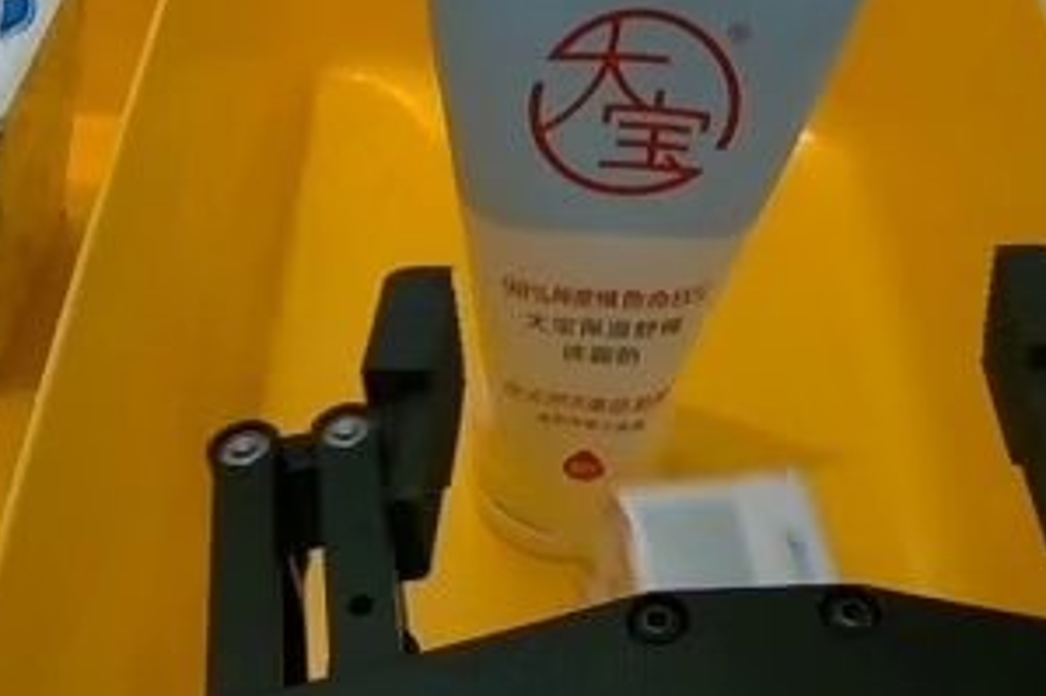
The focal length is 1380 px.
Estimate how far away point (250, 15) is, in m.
0.355
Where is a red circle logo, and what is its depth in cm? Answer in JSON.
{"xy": [641, 99], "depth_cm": 22.3}
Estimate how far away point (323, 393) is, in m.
0.345
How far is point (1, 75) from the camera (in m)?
0.277
